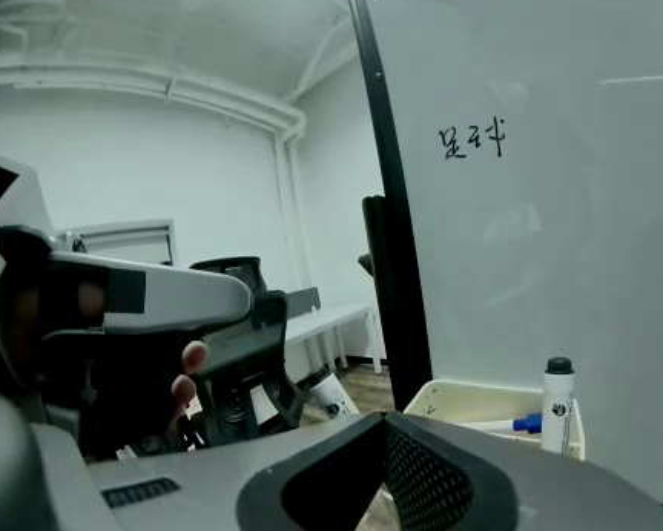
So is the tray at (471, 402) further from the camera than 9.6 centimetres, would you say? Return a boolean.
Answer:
True
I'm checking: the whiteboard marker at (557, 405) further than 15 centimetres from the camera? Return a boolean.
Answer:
False
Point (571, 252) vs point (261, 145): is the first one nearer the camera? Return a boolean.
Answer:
True
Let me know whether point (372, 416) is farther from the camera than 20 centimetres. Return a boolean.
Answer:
False
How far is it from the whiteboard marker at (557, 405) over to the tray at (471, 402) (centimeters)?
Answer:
9.0 centimetres
